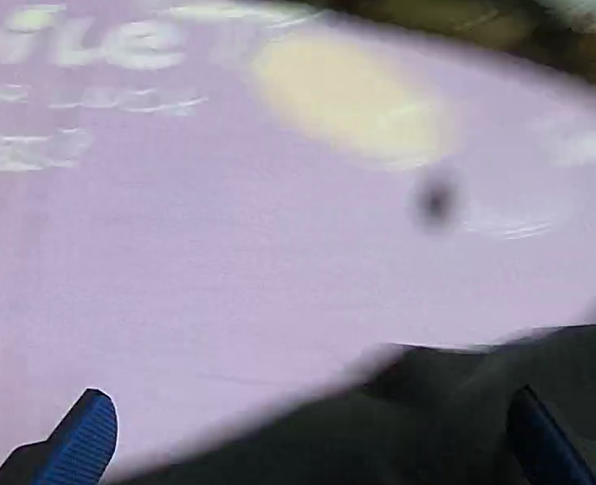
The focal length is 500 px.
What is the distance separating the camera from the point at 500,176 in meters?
0.361

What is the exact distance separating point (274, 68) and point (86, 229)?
8.03 inches

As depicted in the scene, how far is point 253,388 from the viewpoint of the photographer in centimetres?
18.5

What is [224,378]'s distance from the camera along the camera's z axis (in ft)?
0.605

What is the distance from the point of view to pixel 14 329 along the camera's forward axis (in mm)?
167

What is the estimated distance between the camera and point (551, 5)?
98.5cm

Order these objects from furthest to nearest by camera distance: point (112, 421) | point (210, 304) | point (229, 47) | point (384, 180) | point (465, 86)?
point (465, 86) → point (229, 47) → point (384, 180) → point (210, 304) → point (112, 421)

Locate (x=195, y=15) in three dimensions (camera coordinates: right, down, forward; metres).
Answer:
(-0.084, -0.183, 0.368)

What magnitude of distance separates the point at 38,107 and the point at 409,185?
233 millimetres

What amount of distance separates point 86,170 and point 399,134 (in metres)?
0.219

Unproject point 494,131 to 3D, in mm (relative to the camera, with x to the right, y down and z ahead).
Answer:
(175, -99, 412)

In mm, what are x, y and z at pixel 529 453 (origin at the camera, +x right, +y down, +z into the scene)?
(51, 47, 95)

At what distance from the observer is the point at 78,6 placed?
329mm

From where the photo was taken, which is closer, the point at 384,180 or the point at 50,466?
the point at 50,466

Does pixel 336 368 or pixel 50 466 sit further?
pixel 336 368

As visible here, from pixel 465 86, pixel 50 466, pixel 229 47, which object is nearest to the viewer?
pixel 50 466

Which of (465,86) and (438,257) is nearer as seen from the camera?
(438,257)

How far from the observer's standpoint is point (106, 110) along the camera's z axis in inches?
10.47

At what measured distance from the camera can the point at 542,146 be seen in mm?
429

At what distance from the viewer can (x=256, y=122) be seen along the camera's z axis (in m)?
0.302

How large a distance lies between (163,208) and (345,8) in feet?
2.220

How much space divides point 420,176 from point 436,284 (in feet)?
0.304

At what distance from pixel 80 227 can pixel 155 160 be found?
0.061m
